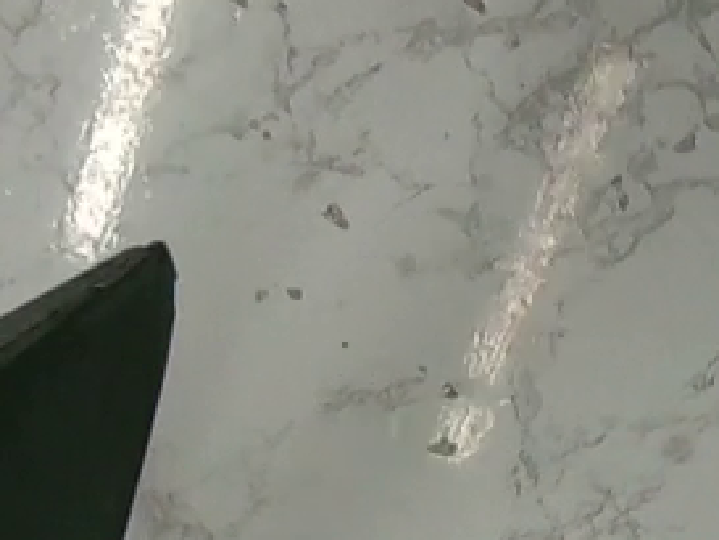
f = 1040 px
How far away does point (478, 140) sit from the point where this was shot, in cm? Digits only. 35.8
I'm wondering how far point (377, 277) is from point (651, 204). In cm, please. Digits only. 10.3
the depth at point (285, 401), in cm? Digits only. 40.3
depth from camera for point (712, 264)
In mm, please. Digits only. 376
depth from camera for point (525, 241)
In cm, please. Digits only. 37.4
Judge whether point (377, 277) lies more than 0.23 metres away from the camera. yes
